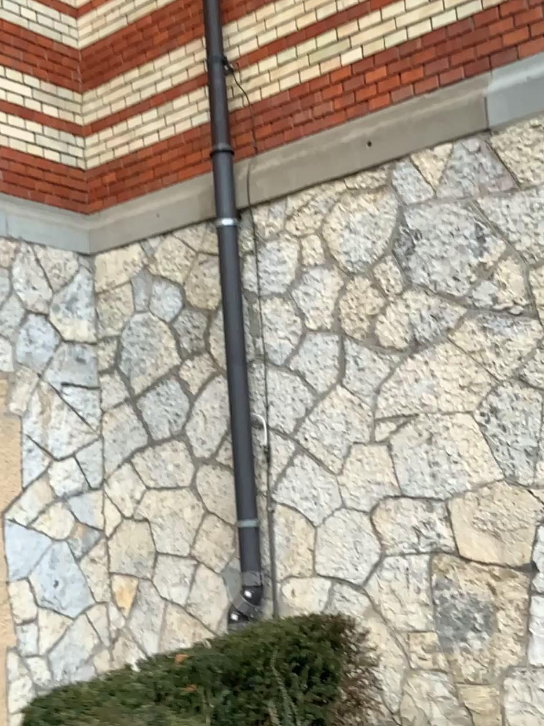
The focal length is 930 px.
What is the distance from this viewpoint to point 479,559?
407 centimetres

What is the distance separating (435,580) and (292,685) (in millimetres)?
1079

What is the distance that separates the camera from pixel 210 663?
311 centimetres

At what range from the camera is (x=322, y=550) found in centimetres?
457

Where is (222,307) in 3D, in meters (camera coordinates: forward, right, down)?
(4.91, -0.26, -0.30)

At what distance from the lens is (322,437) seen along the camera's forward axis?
15.1ft

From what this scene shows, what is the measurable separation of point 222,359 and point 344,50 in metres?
1.70

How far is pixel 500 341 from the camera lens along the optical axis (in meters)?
4.10

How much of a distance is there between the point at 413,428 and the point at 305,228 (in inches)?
46.5

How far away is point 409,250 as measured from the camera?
4.39 meters

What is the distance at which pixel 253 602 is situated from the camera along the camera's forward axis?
4.86 m

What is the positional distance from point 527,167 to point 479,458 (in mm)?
1274

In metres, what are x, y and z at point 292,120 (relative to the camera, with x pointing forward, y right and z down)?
(4.97, 0.11, -1.29)

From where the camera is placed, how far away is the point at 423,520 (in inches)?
168

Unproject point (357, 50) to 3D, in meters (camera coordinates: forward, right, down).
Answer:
(4.75, 0.43, -1.58)

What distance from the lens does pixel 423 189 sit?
436 centimetres
